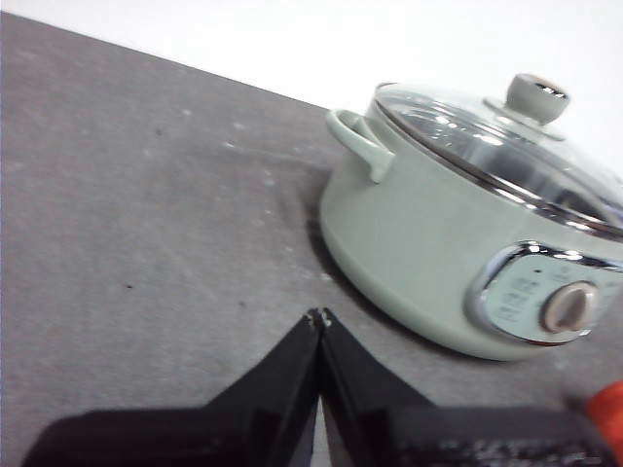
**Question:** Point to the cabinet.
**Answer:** Can't see any cabinet

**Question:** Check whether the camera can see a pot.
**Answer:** Yes

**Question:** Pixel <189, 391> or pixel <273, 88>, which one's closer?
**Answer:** Pixel <189, 391>

